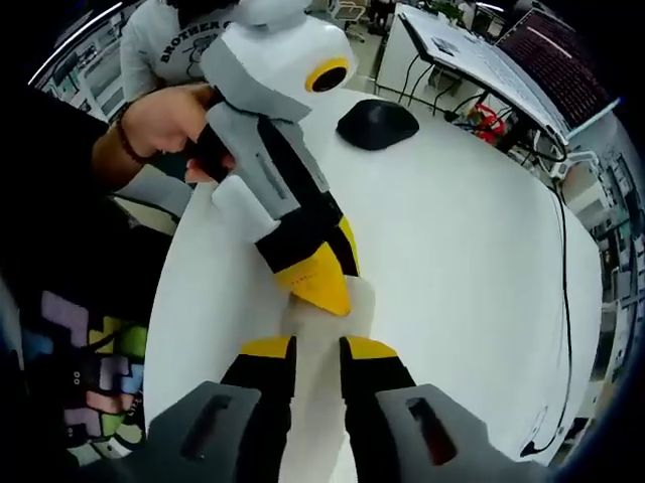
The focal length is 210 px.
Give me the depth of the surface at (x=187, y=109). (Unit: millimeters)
The depth of the surface at (x=187, y=109) is 77 mm.
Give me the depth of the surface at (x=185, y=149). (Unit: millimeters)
The depth of the surface at (x=185, y=149) is 110 mm.
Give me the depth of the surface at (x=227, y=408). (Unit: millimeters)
The depth of the surface at (x=227, y=408) is 46 mm.
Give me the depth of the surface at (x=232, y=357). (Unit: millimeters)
The depth of the surface at (x=232, y=357) is 135 mm.
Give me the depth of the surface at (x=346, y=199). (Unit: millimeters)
The depth of the surface at (x=346, y=199) is 180 mm.
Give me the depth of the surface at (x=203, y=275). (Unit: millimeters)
The depth of the surface at (x=203, y=275) is 153 mm.
